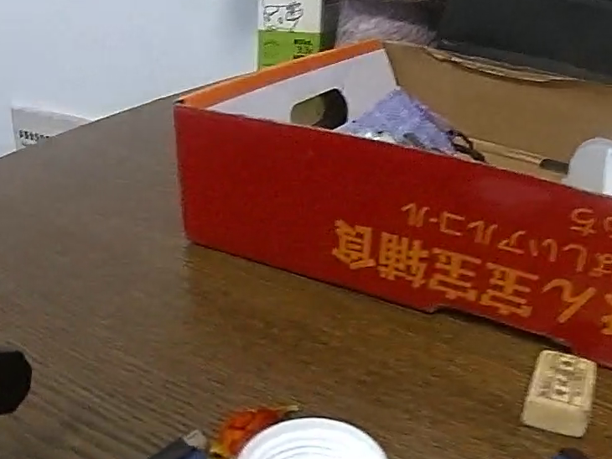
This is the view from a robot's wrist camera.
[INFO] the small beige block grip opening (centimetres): 2.3
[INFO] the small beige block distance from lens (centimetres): 20.4
